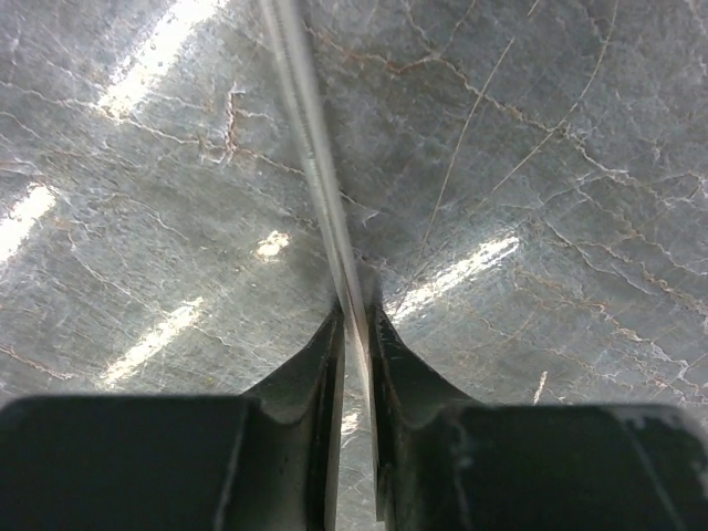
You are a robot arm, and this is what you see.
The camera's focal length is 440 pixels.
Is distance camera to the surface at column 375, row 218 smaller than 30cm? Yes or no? Yes.
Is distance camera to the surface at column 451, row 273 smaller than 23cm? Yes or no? Yes.
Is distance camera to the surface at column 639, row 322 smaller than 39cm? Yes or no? Yes.
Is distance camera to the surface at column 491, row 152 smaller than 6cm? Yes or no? No.
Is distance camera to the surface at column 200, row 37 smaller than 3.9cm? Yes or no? No.
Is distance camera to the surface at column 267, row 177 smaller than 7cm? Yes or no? No.
